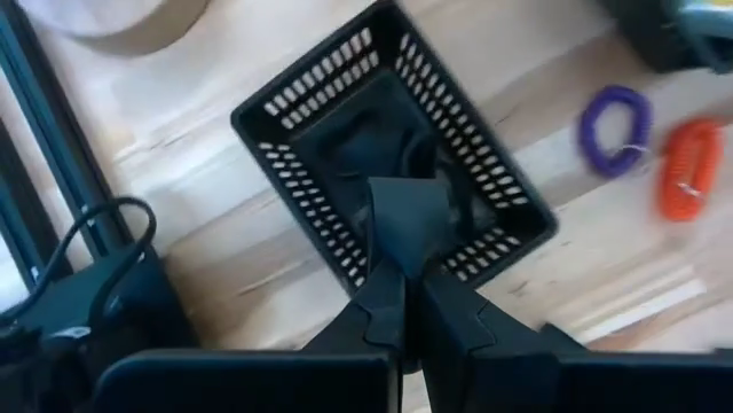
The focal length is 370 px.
Before the grasp: does the purple coil fit within a 20mm grip aperture?
no
What's the length of the vector from the purple coil at x=614, y=165 to the dark basket at x=372, y=69?
A straight line from the purple coil at x=614, y=165 to the dark basket at x=372, y=69 would be 166mm long.
Where along the depth axis is the dark basket at x=372, y=69, counting from the camera?
The dark basket at x=372, y=69 is at a depth of 244mm.
